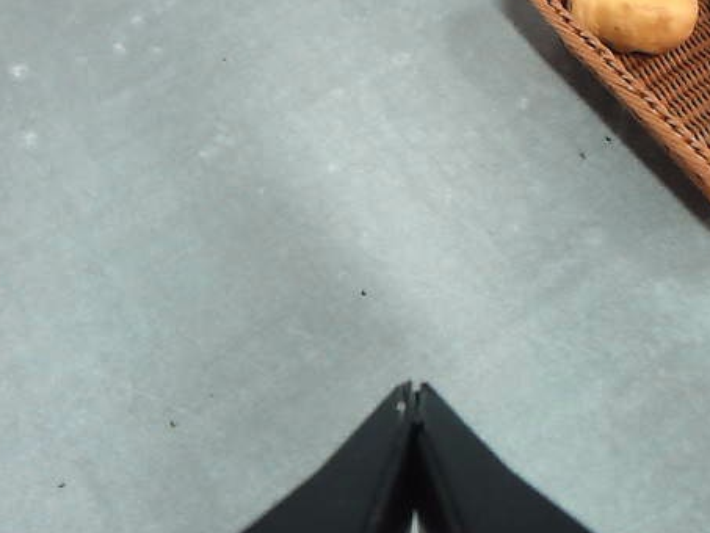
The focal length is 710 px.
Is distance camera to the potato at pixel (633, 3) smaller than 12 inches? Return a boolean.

false

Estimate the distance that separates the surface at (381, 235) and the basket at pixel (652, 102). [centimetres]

20.3 centimetres

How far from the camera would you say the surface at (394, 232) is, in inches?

19.8 inches

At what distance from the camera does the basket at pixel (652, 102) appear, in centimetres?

45.6 centimetres

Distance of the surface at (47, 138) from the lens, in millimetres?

578 millimetres

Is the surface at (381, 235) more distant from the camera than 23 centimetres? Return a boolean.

true

